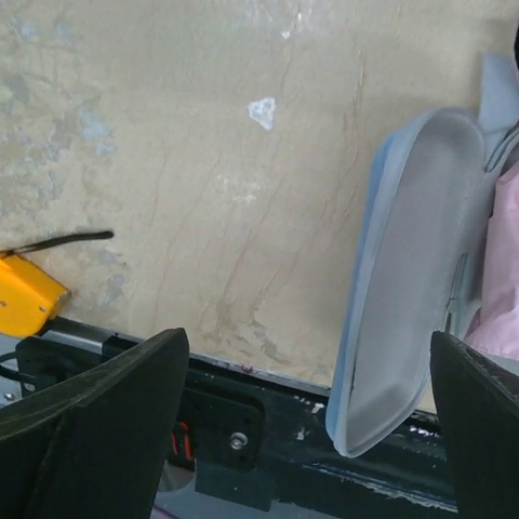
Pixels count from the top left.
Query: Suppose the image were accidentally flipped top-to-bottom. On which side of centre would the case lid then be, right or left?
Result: right
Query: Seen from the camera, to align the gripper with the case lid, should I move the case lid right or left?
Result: left
